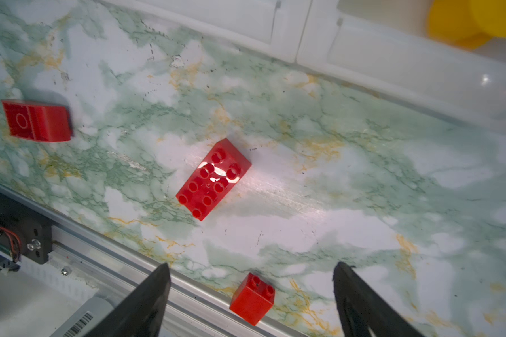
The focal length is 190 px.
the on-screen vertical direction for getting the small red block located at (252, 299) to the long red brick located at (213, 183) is up
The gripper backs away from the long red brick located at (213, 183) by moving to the right.
